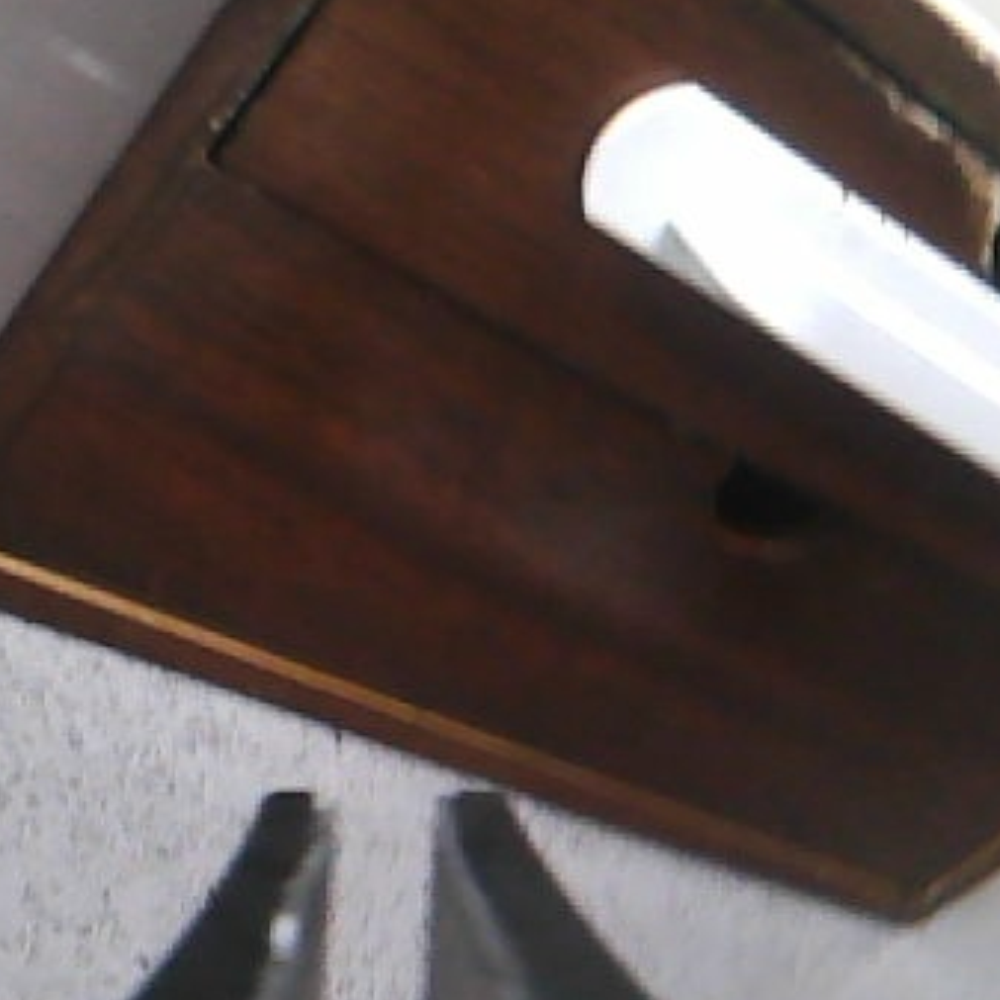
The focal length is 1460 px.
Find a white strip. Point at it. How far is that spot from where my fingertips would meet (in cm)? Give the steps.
Where the fingertips would meet: pixel (387, 896), depth ≈ 11.6 cm
White strip: pixel (927, 336), depth ≈ 29.2 cm
Ahead = object depth − fingertip depth = 29.2 − 11.6 = 17.6 cm
Right of the fingertips ≈ 10.7 cm
Down from the fingertips ≈ -6.2 cm
Distance = √(ahead² + right² + down²) = √(17.6² + 10.7² + (-6.2)²) = 21.5 cm
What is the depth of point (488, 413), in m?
0.31
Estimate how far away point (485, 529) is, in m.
0.33
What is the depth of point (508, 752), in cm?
38.0
